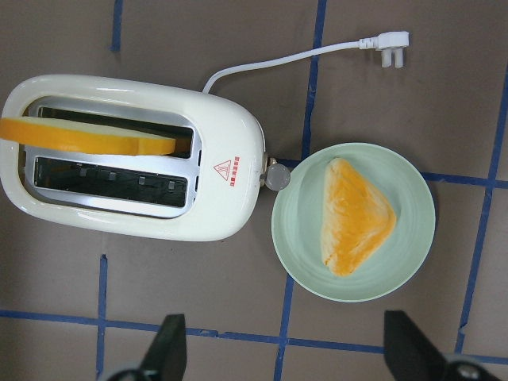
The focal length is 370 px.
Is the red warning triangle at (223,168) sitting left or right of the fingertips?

left

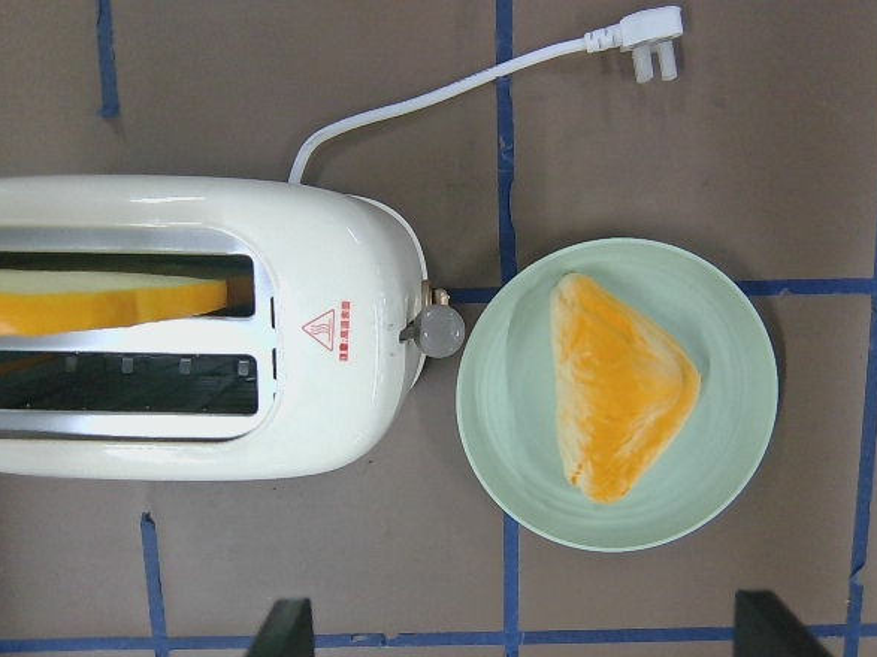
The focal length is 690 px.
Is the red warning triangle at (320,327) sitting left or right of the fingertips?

left

